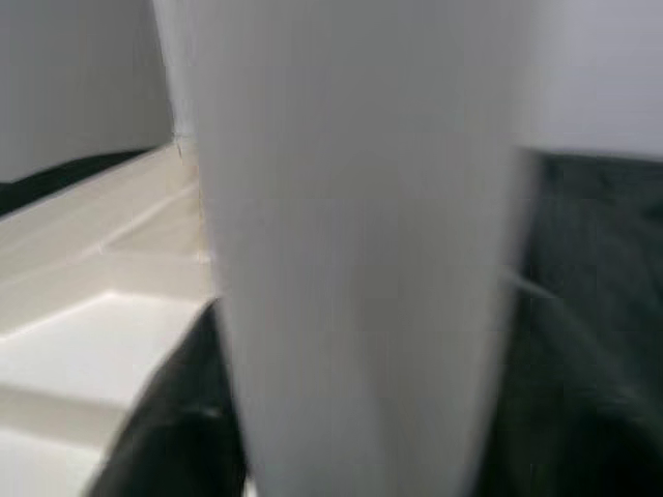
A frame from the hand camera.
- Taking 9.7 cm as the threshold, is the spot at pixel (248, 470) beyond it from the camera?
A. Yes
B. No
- B. No
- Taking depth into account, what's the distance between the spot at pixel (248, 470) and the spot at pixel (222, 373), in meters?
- 0.014 m.
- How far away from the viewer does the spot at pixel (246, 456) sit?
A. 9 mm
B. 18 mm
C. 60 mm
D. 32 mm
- C. 60 mm
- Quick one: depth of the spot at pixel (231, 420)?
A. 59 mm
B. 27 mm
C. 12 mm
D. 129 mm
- A. 59 mm
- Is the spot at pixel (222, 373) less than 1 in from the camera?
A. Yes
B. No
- B. No
